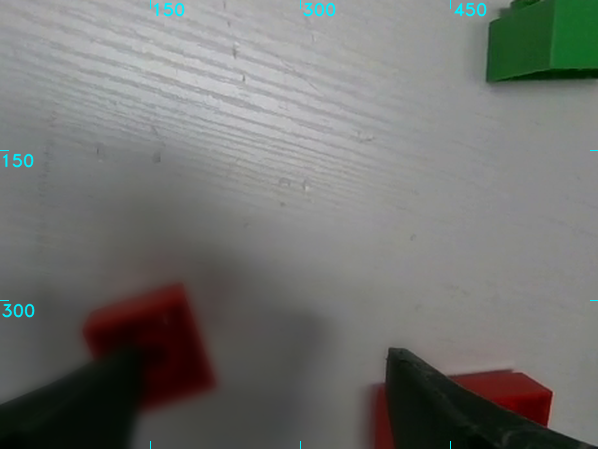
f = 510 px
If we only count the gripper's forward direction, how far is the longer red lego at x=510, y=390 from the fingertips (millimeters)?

15

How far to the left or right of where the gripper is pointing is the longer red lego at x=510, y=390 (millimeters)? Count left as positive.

-93

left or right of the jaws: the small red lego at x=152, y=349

left

